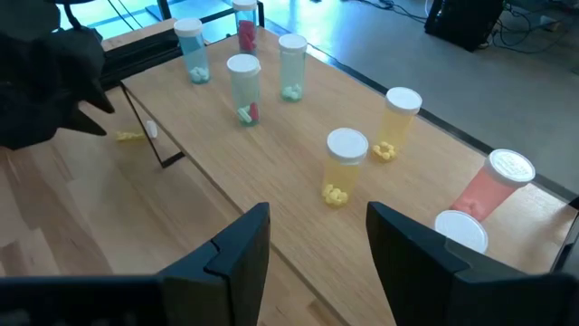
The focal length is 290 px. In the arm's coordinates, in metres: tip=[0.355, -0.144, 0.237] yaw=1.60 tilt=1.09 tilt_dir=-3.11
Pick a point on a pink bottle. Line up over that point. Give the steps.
Pink bottle: at (505, 173)
Where the gripper would land: (310, 299)
Error right in the picture ≈ 0.116 m
Error up in the picture ≈ 0.054 m
Picture right, in the arm's axes = (cos(yaw), sin(yaw)) = (cos(1.60), sin(1.60)) = (-0.029, 1.000)
Picture up, in the arm's axes = (-sin(yaw), cos(yaw)) = (-1.000, -0.029)
Move = error right · picture right + error up · picture up = 0.116 · (-0.029, 1.000) + 0.054 · (-1.000, -0.029) = (-0.057, 0.114) m
Goal = tip + move = (0.355, -0.144) + (-0.057, 0.114) = (0.298, -0.030) m
Distance to move = √((-0.057)² + 0.114²) = 0.127 m
Lined up already (within 0.02 m)? 0.127 ≥ 0.02, so no
